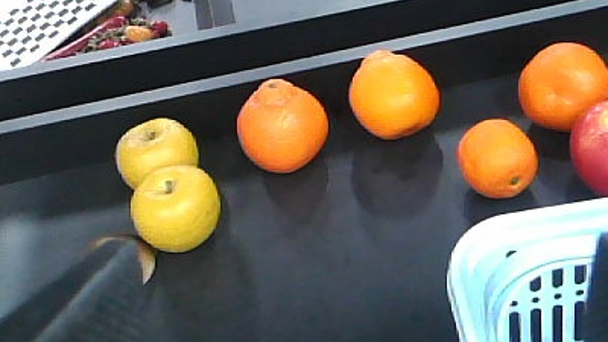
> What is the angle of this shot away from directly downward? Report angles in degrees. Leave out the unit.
47
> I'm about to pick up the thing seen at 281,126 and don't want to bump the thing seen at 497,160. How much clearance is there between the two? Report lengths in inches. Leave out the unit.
5.6
